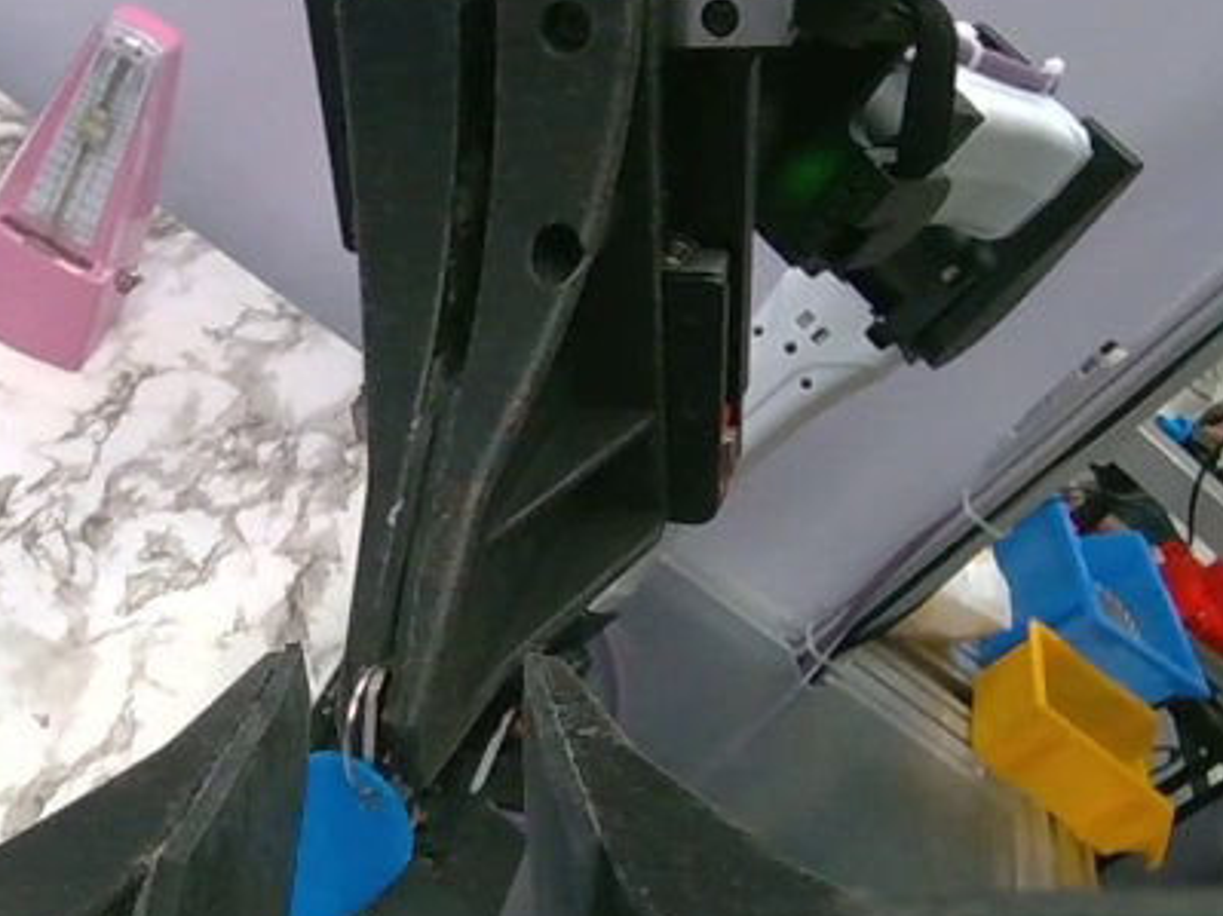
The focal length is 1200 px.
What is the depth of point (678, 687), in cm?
84.7
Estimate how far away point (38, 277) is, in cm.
69.9
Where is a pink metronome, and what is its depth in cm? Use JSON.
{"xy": [44, 271], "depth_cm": 69.7}
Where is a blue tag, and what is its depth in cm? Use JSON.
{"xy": [357, 837], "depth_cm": 16.6}
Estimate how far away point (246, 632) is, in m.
0.681
